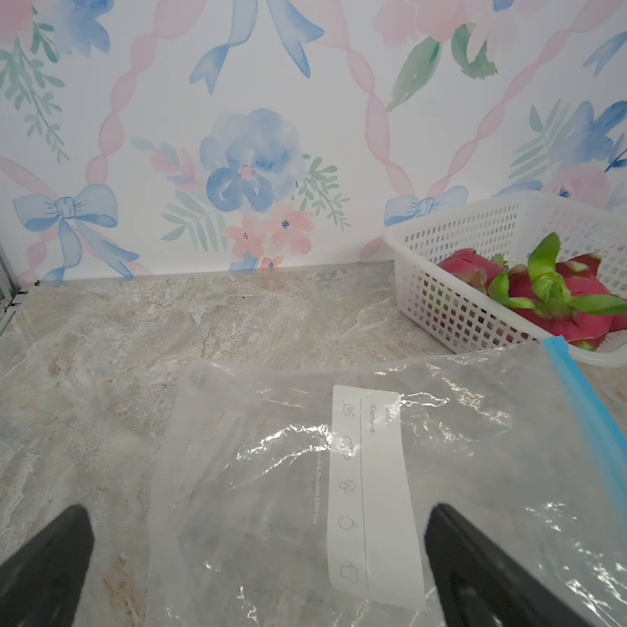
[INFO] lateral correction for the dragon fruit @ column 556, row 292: Right
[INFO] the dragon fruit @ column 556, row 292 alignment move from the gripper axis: 26.4 cm to the right / 3.5 cm down
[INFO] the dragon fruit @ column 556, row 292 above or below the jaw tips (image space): Above
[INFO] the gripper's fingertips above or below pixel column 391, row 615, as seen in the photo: Above
